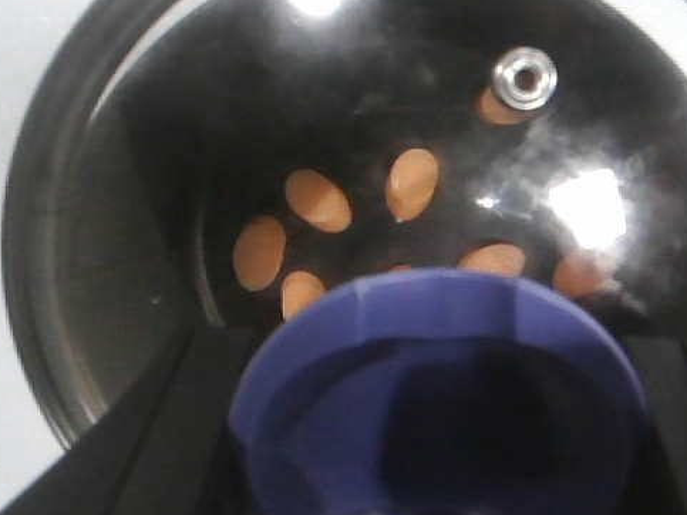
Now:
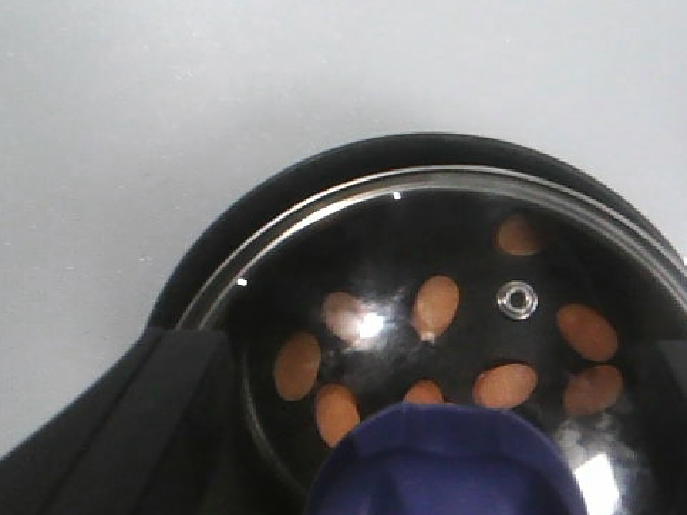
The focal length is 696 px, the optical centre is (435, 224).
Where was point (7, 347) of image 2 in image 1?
out of view
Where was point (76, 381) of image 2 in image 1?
hidden
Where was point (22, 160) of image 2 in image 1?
out of view
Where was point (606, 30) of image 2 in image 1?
out of view
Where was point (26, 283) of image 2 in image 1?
out of view
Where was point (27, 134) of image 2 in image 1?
out of view
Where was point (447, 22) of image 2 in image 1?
out of view
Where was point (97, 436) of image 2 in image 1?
on the gripper
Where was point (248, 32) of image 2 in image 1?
out of view
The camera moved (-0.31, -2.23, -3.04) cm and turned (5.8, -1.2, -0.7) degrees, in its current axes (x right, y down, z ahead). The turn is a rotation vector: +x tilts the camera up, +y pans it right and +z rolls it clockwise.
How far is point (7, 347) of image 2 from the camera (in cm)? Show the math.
In image 1: out of view, so can't triangulate
Depth ≈ 28.5 cm
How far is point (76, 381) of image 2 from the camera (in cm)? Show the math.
In image 1: hidden, so can't triangulate
Depth ≈ 28.8 cm
